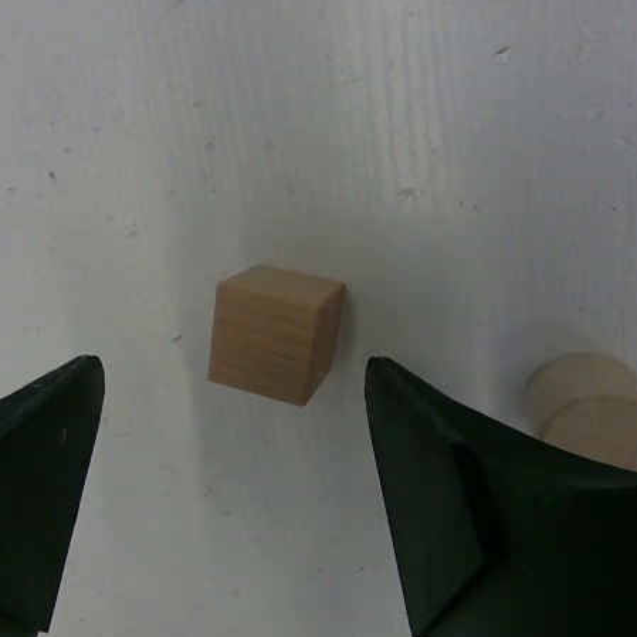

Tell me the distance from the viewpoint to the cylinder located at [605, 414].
129 mm
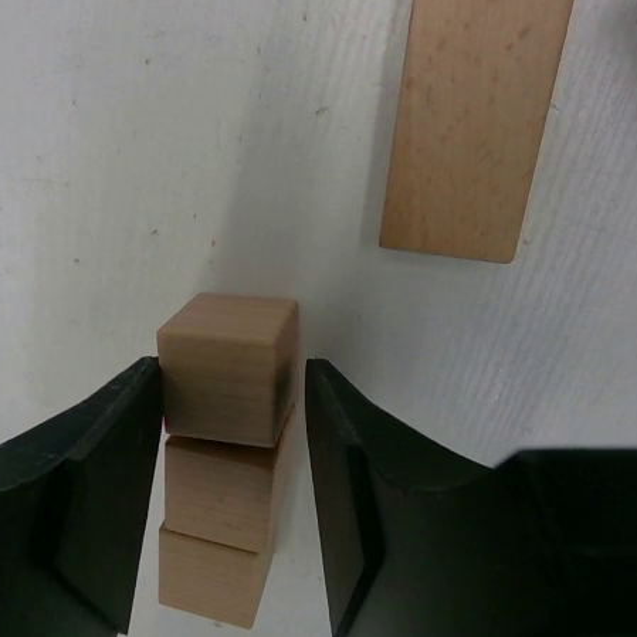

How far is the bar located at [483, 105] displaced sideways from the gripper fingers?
57 mm right
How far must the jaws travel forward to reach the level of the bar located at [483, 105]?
30 mm
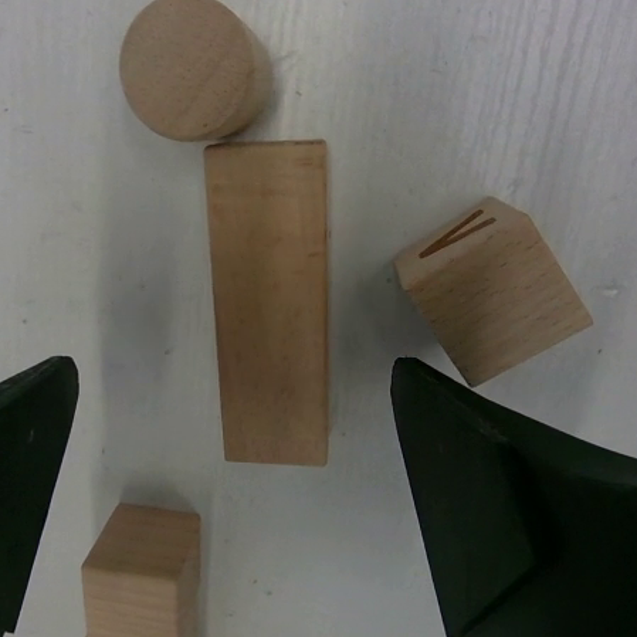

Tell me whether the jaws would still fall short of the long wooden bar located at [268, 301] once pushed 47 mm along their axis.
no
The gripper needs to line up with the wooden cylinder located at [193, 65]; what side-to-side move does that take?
6 mm left
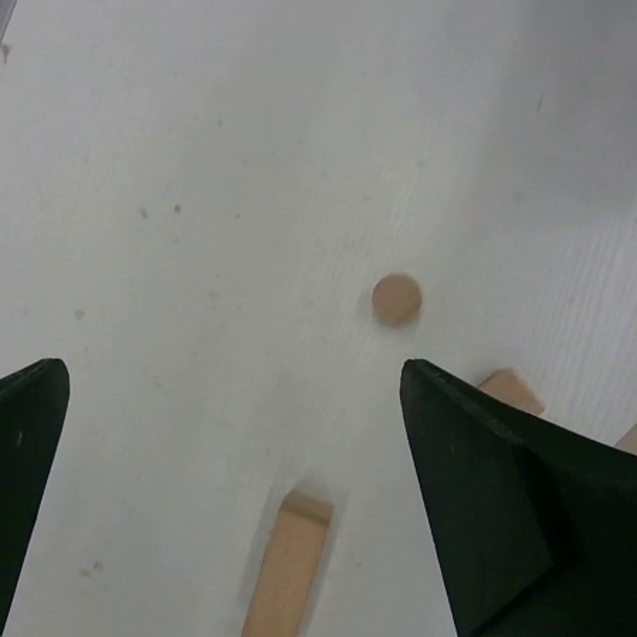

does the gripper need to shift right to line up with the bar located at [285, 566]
yes
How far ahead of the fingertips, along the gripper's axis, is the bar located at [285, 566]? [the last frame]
19 mm
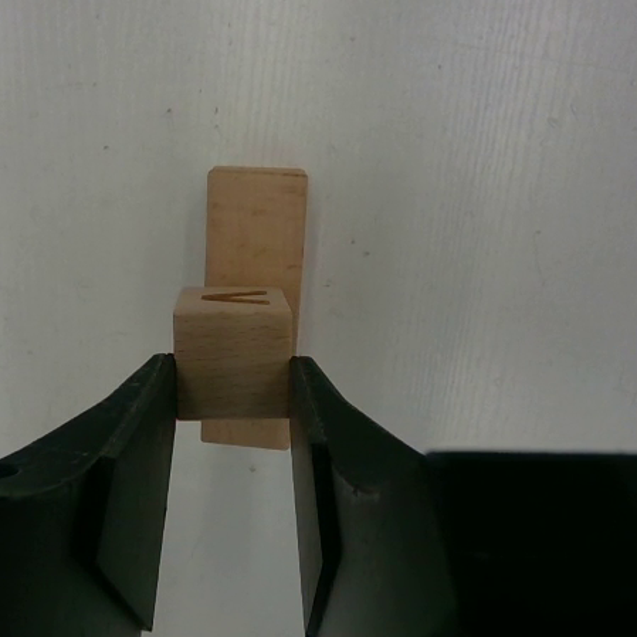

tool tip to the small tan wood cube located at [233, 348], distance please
14 mm
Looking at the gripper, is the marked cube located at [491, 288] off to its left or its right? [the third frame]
right
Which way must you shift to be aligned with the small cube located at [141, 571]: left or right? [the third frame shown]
left
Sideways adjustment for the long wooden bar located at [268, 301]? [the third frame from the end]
11 mm right
